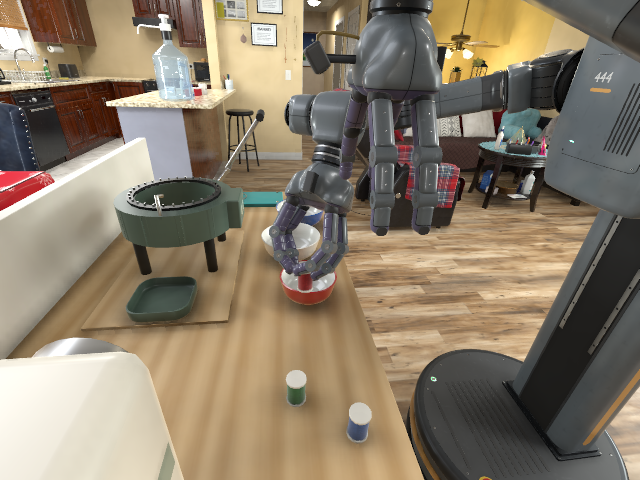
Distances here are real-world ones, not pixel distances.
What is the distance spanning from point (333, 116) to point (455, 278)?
6.324 ft

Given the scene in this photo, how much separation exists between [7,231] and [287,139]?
427.0 centimetres

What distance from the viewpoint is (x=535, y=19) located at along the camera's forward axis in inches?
188.78

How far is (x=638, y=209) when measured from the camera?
1.745 ft

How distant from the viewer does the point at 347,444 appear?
42.2cm

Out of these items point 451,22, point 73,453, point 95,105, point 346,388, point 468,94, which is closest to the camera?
point 73,453

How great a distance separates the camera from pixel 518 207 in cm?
335.1

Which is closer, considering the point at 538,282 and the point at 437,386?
the point at 437,386

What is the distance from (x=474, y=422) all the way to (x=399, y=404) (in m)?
0.38

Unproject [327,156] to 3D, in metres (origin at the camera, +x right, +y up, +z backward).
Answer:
(0.012, 0.134, -0.510)

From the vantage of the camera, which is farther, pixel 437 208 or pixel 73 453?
pixel 437 208

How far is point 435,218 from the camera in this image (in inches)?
107.10

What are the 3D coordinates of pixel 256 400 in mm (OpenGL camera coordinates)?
(-95, -239, -473)

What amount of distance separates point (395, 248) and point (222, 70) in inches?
129.27

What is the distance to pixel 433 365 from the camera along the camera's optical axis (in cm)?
118.3

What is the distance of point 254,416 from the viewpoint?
17.76 inches

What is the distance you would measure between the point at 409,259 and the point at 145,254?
6.381 ft

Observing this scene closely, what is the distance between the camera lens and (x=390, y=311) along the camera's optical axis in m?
1.83

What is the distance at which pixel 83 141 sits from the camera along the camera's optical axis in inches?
174.18

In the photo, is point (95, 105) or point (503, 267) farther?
point (95, 105)

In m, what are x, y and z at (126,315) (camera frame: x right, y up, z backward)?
(-0.370, -0.144, -0.607)

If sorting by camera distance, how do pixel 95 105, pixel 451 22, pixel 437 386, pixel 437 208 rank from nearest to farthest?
pixel 437 386
pixel 437 208
pixel 95 105
pixel 451 22

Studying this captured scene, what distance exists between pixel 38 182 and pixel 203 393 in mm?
1446
